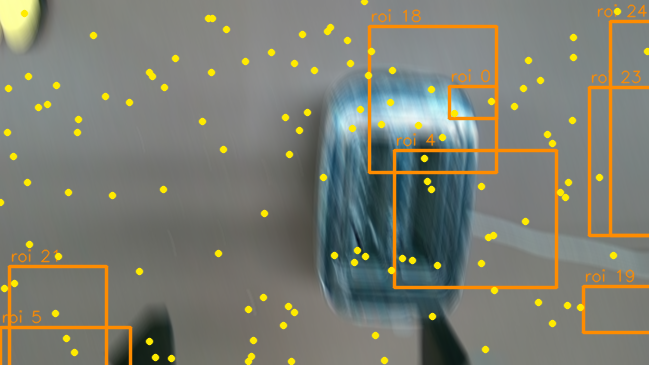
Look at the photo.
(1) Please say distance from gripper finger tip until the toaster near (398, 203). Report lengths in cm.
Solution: 27.3
